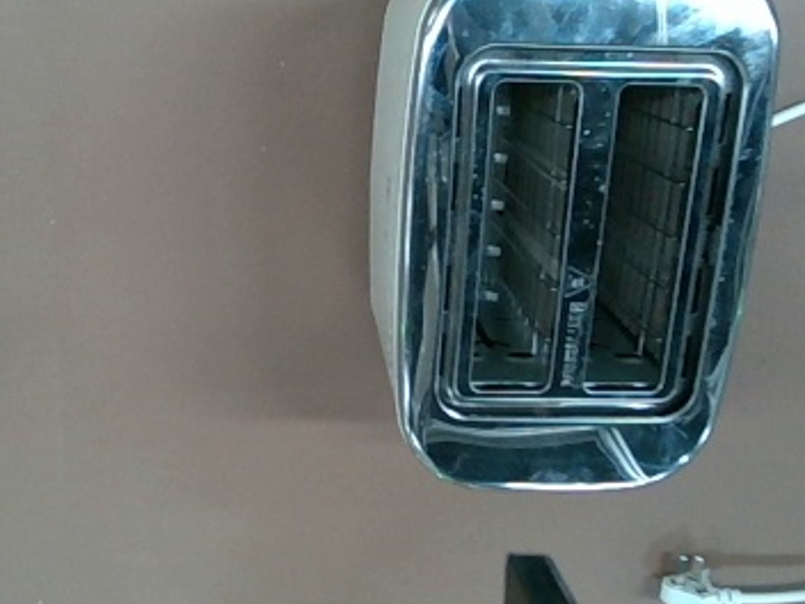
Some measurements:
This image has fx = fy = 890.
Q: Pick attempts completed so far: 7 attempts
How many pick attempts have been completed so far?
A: So far, 7 attempts have been completed.
Q: The toaster near 582,250 sideways from the fingers: how far? Report lengths in m.
A: right: 0.129
Q: Along the gripper's forward direction, how far do the fingertips have left to the toaster near 582,250? Report lengths in m.
A: 0.220
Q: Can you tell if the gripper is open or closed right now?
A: I can't tell, because only a dark tip shows at the bottom edge.
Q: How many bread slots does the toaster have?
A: two slots
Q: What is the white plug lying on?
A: a plain brownish surface
